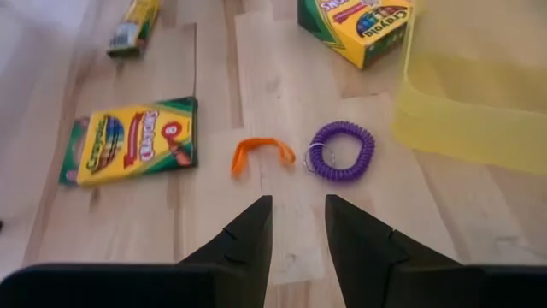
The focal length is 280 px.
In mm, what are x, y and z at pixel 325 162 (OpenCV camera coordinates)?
(39, 4, 217)

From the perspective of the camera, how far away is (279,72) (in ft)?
0.88

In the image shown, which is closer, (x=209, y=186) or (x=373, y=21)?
(x=209, y=186)

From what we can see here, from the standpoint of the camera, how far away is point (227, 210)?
20.9 cm

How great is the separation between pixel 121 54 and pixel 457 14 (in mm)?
354

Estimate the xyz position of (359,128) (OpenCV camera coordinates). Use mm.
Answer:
(67, -23, 223)

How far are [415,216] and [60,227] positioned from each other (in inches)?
10.59

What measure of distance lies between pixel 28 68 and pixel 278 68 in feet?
0.93

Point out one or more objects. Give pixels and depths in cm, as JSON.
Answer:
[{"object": "flat crayon box", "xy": [129, 142], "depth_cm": 23.4}, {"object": "yellow bin", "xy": [478, 81], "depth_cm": 24.1}]

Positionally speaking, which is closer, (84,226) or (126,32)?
(84,226)

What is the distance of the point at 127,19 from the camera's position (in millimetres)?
304

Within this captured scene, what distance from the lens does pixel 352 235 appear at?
7.9 cm

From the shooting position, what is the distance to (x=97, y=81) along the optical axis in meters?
0.29

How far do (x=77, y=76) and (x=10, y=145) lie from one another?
0.09 m

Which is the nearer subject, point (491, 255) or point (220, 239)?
point (220, 239)

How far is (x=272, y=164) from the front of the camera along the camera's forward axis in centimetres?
22.3

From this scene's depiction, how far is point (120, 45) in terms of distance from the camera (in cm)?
28.7

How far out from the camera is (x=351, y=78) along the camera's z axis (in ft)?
0.84
